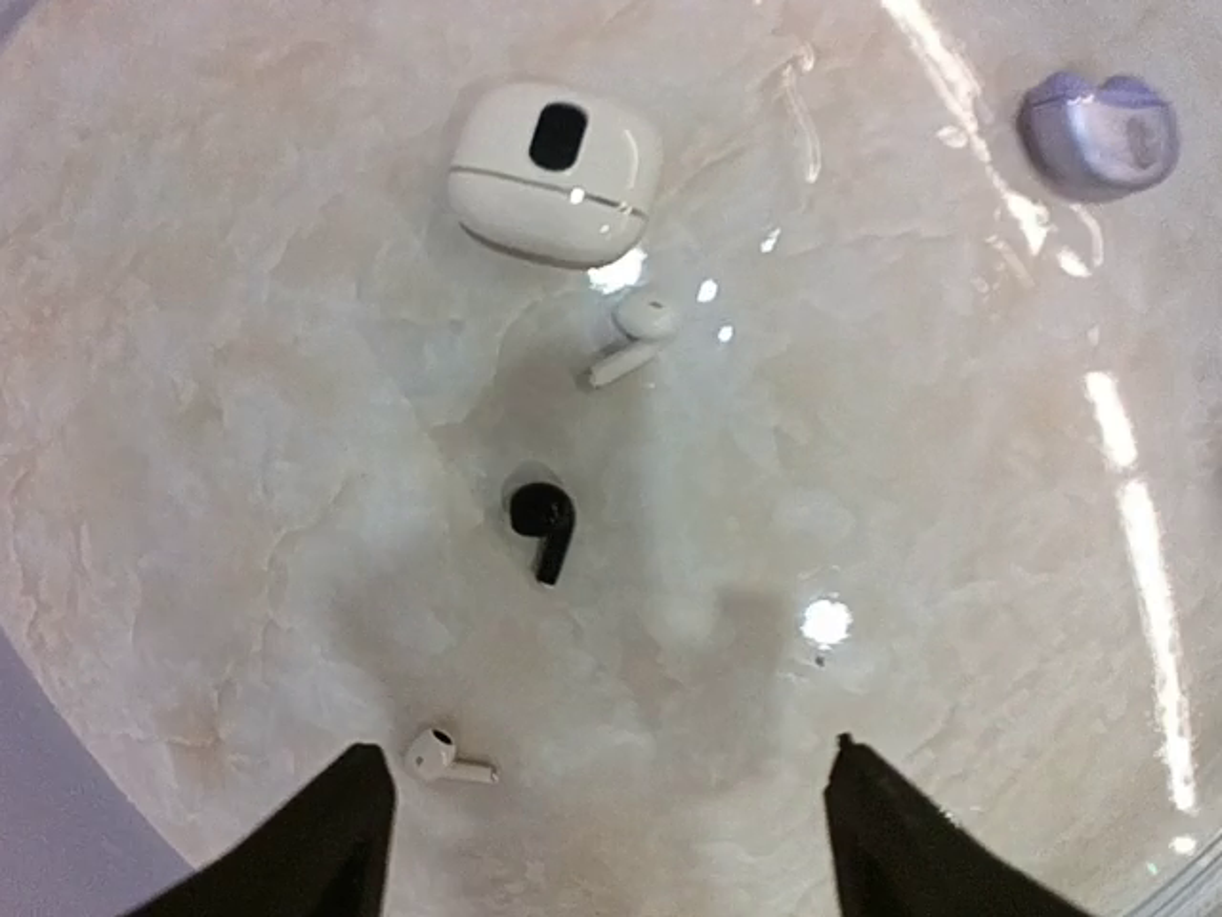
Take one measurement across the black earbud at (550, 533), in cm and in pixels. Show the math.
Physical span ≈ 1.5 cm
Endpoints: (518, 533), (571, 533)
Span in the image = 571 - 518 = 53 px
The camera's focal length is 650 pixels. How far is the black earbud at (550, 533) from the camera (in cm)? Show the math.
Depth = focal length × physical span / span in the image = 650 × 1.5 / 53 = 18.4 cm
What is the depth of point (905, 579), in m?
0.19
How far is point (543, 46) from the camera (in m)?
0.16
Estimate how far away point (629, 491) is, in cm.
18.7
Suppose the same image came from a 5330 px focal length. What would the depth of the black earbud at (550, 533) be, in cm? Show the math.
Depth = focal length × physical span / span in the image = 5330 × 1.5 / 53 = 150.8 cm
